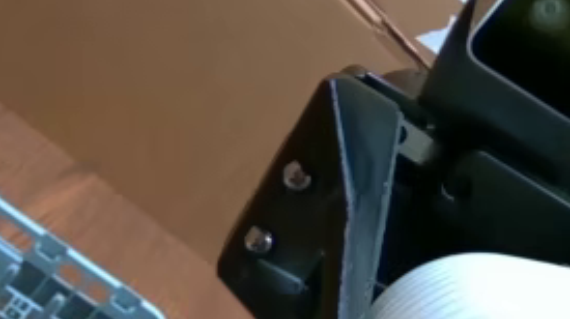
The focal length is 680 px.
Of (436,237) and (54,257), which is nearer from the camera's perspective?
(436,237)

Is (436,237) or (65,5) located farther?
(65,5)

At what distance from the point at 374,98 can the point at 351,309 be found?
65mm

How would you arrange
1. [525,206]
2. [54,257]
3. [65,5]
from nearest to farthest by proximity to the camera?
[525,206]
[54,257]
[65,5]

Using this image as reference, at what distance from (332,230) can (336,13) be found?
77.4 centimetres

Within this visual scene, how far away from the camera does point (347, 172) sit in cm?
14.4

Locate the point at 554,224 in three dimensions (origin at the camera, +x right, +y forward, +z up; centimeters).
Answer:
(7.4, 18.0, -1.8)

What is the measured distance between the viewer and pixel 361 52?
896 millimetres

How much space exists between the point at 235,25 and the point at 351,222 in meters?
0.79

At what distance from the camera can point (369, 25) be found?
88.3cm

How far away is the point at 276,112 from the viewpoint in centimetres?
94.0

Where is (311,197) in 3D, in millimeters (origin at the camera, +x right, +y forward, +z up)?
(7, 167, -10)

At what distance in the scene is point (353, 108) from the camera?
160 mm

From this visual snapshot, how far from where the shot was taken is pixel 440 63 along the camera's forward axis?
0.621 ft

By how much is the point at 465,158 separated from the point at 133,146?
84.2cm

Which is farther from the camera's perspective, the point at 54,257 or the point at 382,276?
the point at 54,257

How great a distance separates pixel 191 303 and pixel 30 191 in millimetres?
258

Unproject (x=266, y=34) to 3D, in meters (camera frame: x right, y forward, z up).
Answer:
(-0.022, 0.903, 0.160)

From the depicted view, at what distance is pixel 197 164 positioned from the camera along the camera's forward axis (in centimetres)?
98.2

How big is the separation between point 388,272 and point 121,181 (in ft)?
2.81

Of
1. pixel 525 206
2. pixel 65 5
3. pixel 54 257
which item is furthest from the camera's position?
pixel 65 5

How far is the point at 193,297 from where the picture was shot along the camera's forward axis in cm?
95.1

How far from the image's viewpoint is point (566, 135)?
7.18 inches
